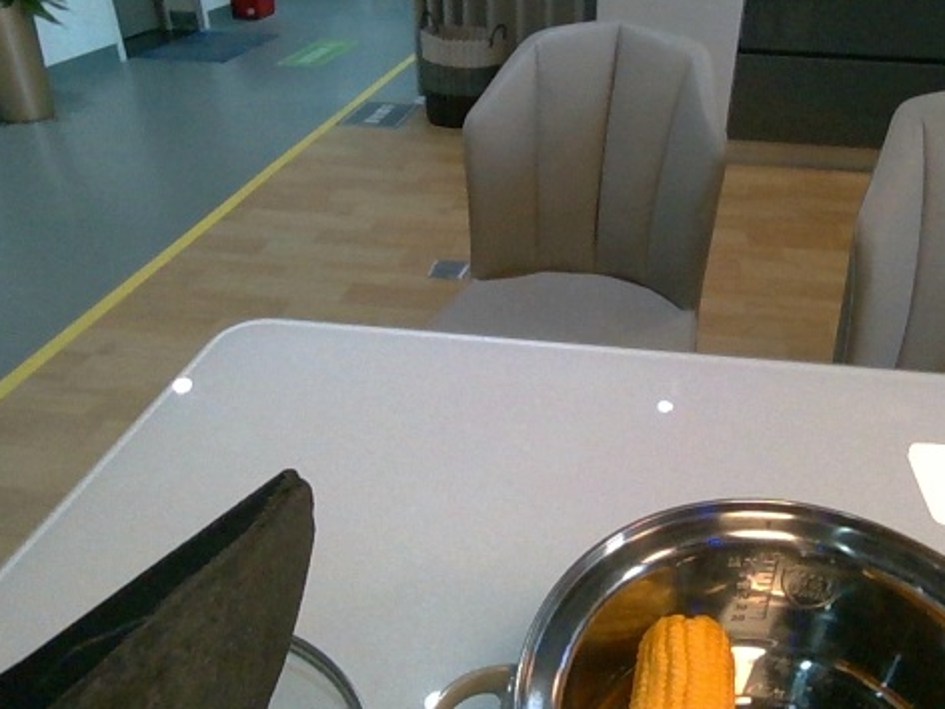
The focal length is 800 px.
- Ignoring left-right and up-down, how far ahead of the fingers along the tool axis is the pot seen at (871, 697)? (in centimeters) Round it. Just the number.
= 18
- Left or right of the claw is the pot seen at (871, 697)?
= right
